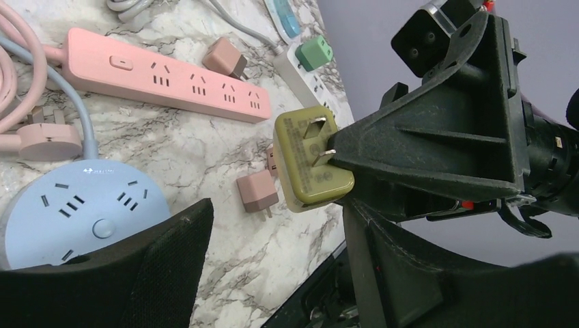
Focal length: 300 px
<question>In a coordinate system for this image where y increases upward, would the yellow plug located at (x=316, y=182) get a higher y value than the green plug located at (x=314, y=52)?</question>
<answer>no</answer>
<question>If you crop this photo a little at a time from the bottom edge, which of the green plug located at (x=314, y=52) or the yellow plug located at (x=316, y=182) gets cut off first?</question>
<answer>the yellow plug</answer>
